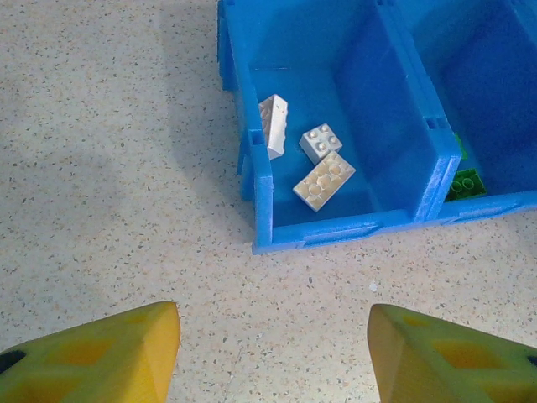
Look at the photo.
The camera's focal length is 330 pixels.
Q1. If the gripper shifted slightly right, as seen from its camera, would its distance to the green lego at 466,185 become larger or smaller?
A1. Smaller

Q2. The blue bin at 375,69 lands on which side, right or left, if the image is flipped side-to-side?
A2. Left

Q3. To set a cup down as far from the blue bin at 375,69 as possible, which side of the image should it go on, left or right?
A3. Left

